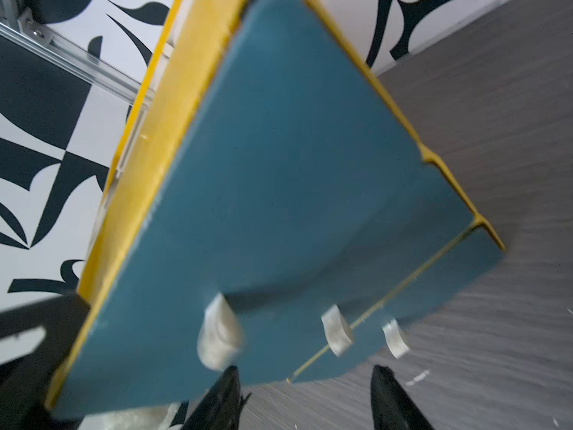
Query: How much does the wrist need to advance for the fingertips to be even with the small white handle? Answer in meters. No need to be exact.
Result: approx. 0.04 m
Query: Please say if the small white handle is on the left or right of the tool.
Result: right
